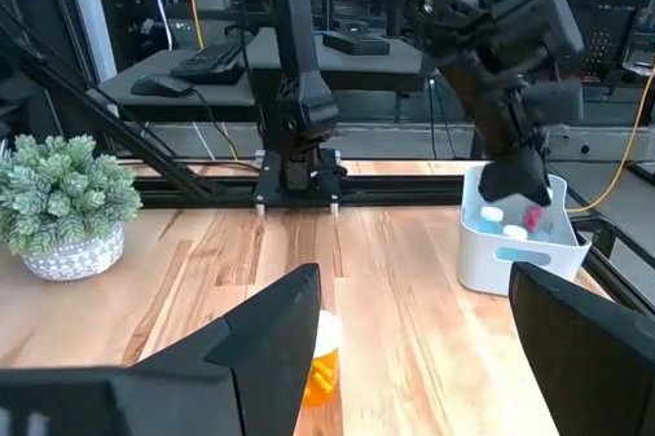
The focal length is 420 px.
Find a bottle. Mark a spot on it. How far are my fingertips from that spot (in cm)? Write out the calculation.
Where the fingertips would meet: pixel (422, 279), depth ≈ 10.9 cm
Bottle: pixel (324, 370), depth ≈ 32.6 cm
Forward = object depth - fingertip depth = 32.6 - 10.9 = 21.7 cm
Right of the fingertips ≈ -5.6 cm
Down from the fingertips ≈ 10.8 cm
Straight-line distance = √(forward² + right² + down²) = √(21.7² + (-5.6)² + 10.8²) = 24.9 cm
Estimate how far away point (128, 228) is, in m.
0.551
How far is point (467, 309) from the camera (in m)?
0.454
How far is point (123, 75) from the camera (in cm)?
98.0
